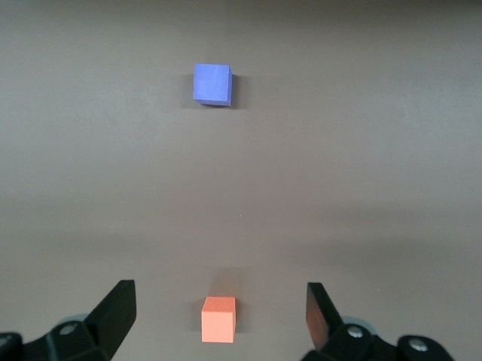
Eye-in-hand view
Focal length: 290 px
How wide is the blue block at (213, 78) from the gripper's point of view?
6.4 centimetres.
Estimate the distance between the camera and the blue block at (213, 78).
49.5 centimetres.
